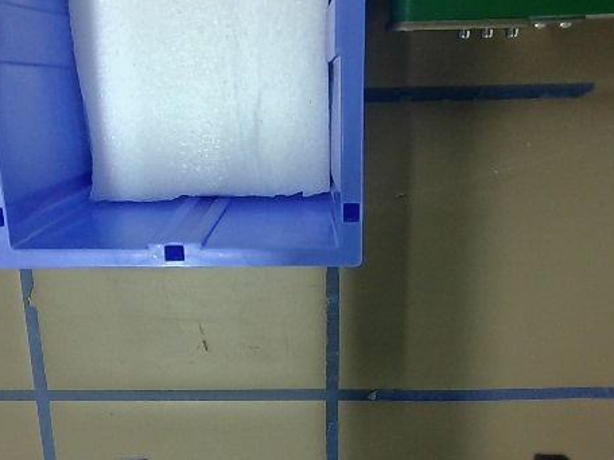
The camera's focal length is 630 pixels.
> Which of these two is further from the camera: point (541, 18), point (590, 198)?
point (590, 198)
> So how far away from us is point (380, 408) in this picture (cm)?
about 52.6 centimeters
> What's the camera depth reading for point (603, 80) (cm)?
about 45.3 centimeters
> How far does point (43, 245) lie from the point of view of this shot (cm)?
about 35.0 centimeters
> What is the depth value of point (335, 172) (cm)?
about 37.4 centimeters
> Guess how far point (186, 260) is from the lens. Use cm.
about 33.9 centimeters
